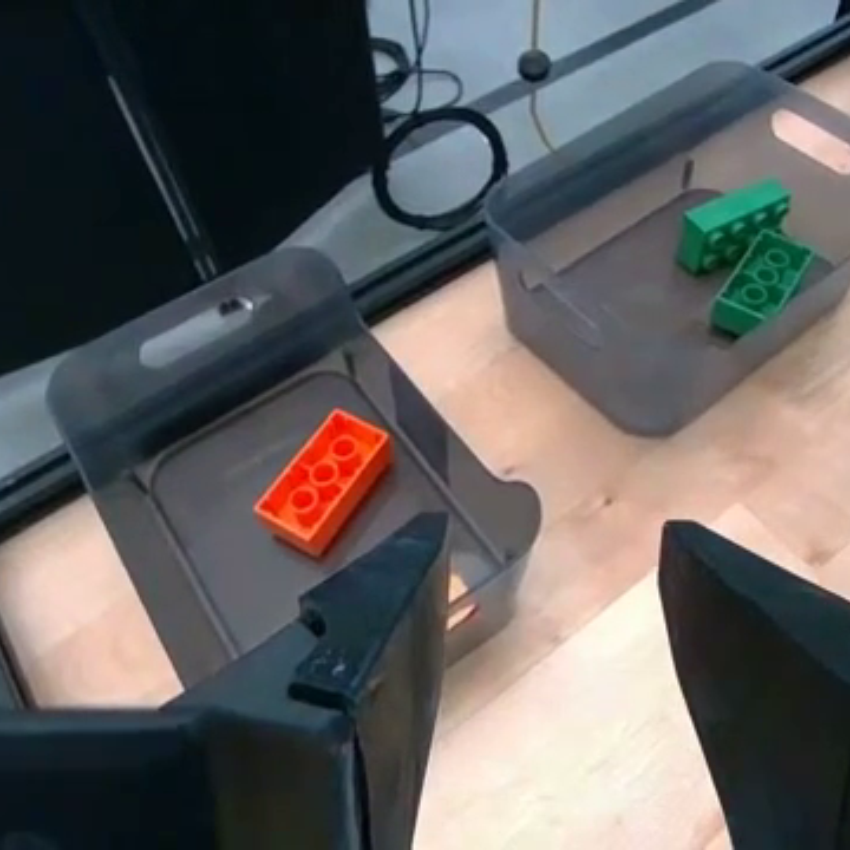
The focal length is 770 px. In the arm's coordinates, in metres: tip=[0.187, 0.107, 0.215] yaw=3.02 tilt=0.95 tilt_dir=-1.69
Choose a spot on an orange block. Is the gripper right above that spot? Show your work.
Orange block: pixel (329, 475)
Spot straight below the gripper: (520, 818)
Gap right in the image ~ -0.088 m
Gap up in the image ~ 0.145 m
Image right, in the arm's axes = (cos(yaw), sin(yaw)) = (cos(3.02), sin(3.02)) = (-0.993, 0.121)
Image up, in the arm's axes = (-sin(yaw), cos(yaw)) = (-0.121, -0.993)
Move = gap right * image right + gap up * image up = -0.088 * (-0.993, 0.121) + 0.145 * (-0.121, -0.993) = (0.070, -0.155) m
Target = tip + move = (0.187, 0.107) + (0.070, -0.155) = (0.257, -0.048) m
Distance to move = sqrt(0.070**2 + (-0.155)**2) = 0.170 m
Lined up (within 0.02 m)? 0.170 >= 0.02, so no
